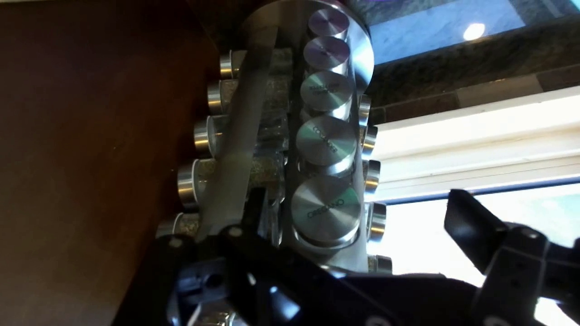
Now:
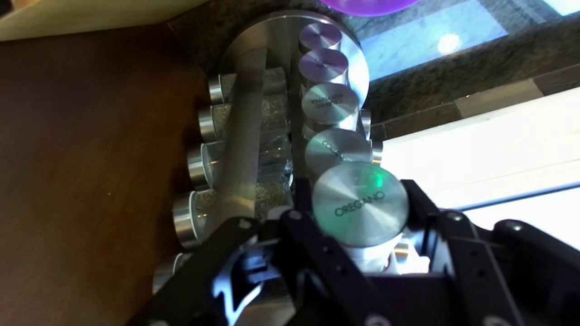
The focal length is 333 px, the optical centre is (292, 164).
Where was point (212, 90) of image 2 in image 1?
[222, 64]
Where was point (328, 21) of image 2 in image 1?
[338, 5]
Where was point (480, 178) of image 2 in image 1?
[472, 166]
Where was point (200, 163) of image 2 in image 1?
[205, 133]
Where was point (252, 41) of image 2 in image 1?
[265, 19]
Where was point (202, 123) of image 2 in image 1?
[210, 95]
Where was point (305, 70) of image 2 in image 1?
[308, 56]
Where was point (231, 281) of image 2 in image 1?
on the gripper
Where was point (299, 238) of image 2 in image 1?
on the gripper
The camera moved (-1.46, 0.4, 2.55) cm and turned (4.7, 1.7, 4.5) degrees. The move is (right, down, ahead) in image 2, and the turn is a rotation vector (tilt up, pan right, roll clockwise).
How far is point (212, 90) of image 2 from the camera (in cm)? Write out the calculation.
In image 1: (222, 64)
Lens distortion: small
With the camera's turn undone = (222, 64) rotated by (-4.7, -1.7, -4.5) degrees = (207, 99)
Parallax in y = 99 - 90 = 9 px, too small to triangulate
Depth ~ 37.4 cm
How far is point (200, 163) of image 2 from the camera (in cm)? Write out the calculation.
In image 1: (205, 133)
Lens distortion: small
With the camera's turn undone = (205, 133) rotated by (-4.7, -1.7, -4.5) degrees = (194, 168)
Parallax in x = 194 - 200 = -6 px, too small to triangulate
Depth ~ 29.5 cm
